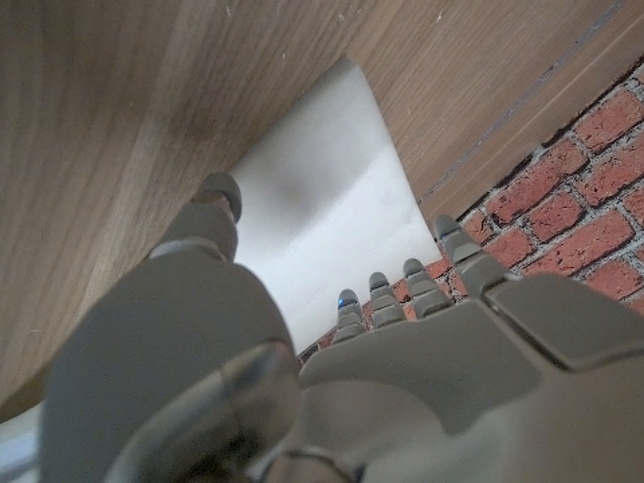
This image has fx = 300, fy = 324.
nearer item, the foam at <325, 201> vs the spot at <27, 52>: the spot at <27, 52>
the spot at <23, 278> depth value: 0.176 m
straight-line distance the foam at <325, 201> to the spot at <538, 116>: 0.371 m
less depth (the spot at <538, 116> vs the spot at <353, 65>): the spot at <353, 65>
